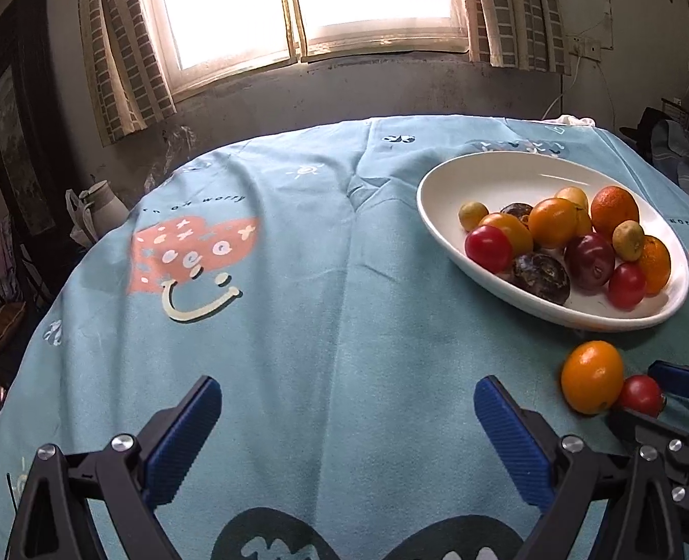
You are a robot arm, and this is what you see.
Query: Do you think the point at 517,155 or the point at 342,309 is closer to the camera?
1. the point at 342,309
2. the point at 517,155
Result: 1
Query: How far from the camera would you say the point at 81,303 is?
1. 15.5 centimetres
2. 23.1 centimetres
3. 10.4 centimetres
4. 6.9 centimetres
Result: 2
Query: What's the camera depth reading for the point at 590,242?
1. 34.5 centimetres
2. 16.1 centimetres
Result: 2
